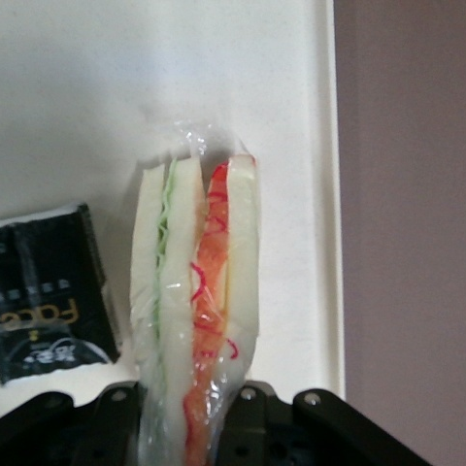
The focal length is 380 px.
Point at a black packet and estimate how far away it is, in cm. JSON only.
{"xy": [37, 306], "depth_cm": 16.0}
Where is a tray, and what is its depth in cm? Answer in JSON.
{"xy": [51, 108], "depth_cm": 17.1}
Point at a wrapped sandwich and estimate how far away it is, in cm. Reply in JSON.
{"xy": [196, 272], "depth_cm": 14.4}
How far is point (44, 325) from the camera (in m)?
0.16
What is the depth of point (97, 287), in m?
0.17
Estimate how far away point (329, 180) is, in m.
0.20
